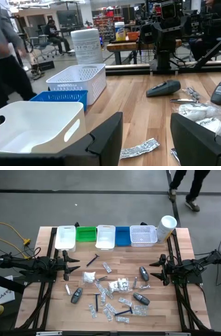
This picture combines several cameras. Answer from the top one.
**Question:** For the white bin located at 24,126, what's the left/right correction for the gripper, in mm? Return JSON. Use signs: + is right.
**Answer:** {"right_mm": -283}

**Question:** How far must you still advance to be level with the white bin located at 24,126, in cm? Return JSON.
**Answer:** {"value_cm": 26.3}

